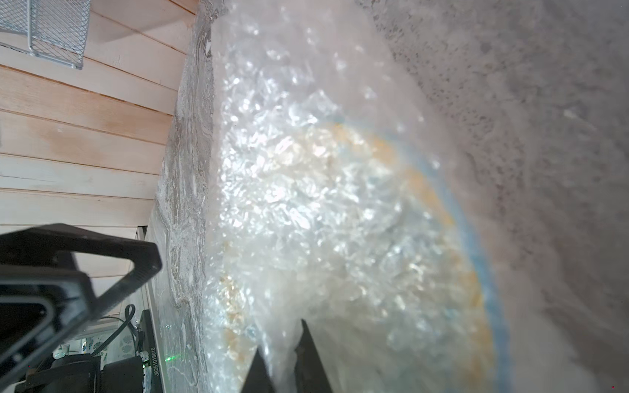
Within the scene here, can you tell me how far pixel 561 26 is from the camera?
0.299ft

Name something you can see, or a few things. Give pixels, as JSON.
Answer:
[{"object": "bubble wrap", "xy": [293, 204]}]

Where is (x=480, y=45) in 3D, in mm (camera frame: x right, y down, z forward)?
(65, -56, 106)

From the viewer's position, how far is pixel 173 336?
0.34m

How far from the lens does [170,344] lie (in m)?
0.34

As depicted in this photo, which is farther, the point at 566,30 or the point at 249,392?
the point at 566,30

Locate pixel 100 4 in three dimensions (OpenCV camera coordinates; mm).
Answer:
(-326, -273, 341)

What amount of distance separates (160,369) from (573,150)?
1.620 ft

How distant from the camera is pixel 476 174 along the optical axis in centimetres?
10.4

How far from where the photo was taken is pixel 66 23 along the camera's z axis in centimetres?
29.8

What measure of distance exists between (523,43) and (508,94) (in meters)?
0.02

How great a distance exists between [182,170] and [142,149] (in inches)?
7.49

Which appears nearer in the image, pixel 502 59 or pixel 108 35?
pixel 502 59

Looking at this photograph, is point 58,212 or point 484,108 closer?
point 484,108

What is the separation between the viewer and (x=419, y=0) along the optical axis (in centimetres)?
12.4

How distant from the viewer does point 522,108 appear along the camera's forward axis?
96 millimetres

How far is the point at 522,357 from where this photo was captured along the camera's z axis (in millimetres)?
92

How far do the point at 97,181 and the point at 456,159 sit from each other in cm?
59.7
